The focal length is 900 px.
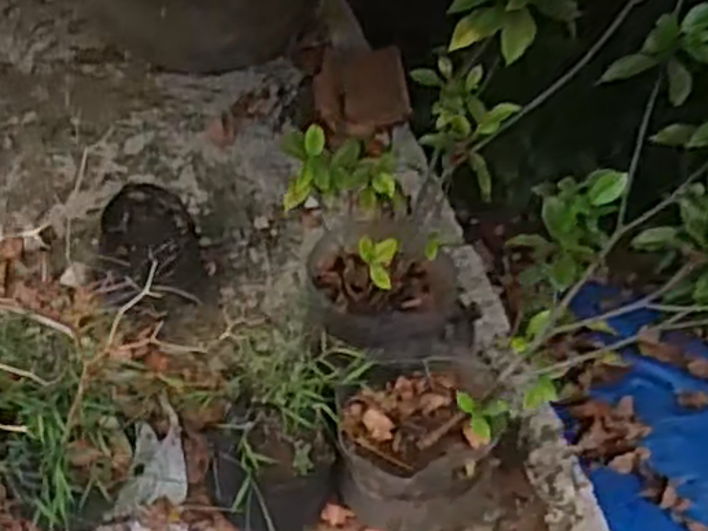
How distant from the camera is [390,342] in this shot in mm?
1474

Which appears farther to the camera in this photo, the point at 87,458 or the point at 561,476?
the point at 561,476

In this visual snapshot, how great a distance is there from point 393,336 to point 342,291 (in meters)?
0.128

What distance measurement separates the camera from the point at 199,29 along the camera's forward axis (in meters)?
2.225

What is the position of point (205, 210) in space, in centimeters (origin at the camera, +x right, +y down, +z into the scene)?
(-32.3, -11.9, 192.3)

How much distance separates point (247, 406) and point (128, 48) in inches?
49.70

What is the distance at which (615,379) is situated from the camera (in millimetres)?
2297

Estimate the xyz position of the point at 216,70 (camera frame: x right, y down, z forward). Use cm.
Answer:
(-35.4, -49.1, 227.7)

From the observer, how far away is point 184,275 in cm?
165.3

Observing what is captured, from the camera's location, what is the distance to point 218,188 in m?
1.980

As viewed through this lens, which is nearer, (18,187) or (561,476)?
(561,476)

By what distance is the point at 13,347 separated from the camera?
149.1 centimetres

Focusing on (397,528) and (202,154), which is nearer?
(397,528)

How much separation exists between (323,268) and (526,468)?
46.9 centimetres

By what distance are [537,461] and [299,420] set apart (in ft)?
1.396

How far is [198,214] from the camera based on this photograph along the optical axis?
75.43 inches

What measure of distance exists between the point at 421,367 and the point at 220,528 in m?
0.410

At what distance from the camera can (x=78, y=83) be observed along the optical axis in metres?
2.200

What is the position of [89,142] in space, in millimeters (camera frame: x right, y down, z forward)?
(-616, -291, 2039)

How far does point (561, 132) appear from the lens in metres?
2.479

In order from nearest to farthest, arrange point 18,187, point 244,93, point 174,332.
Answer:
1. point 174,332
2. point 18,187
3. point 244,93

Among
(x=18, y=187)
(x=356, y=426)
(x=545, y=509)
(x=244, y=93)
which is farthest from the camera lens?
(x=244, y=93)

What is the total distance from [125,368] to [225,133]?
30.66 inches
